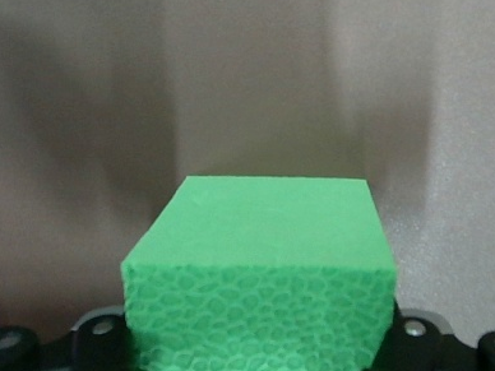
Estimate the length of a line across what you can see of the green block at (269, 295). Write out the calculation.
True span ≈ 6.0 cm
Edges: (125, 295), (393, 295)
Span in pixels = 393 - 125 = 268 px
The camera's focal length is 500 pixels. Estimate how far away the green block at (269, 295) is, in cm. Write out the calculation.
Depth = focal length × true span / span in pixels = 500 × 6.0 / 268 = 11.2 cm
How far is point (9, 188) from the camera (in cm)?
16.8
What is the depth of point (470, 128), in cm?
15.8
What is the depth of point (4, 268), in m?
0.175
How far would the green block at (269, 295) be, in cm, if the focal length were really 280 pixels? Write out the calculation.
Depth = focal length × true span / span in pixels = 280 × 6.0 / 268 = 6.3 cm
